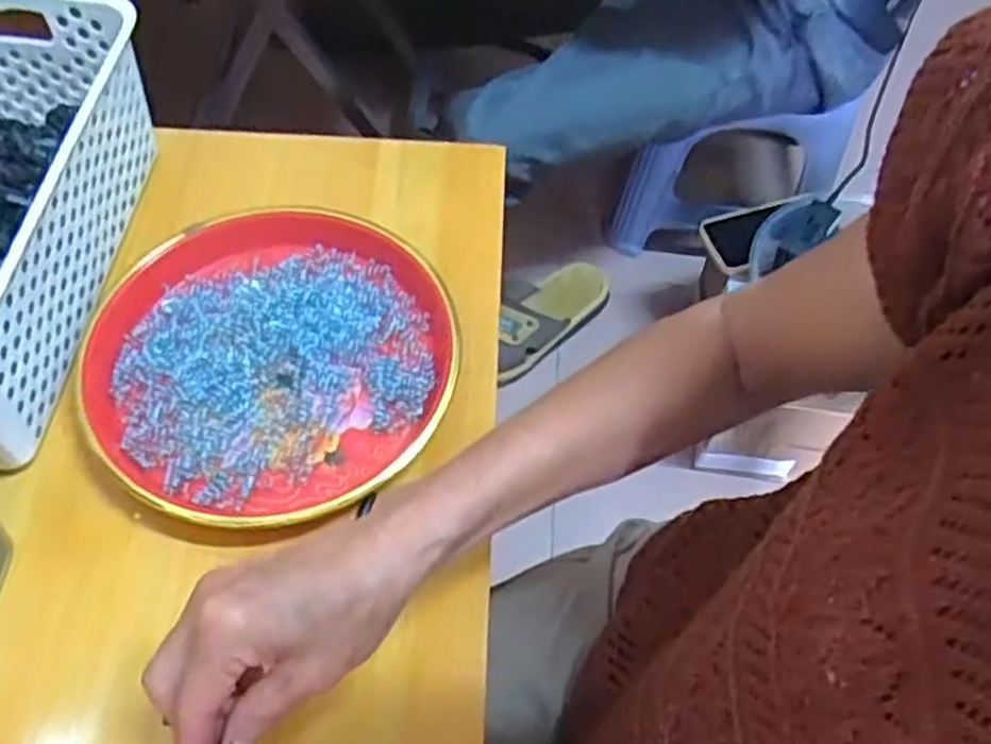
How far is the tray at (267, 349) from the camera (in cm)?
51.2
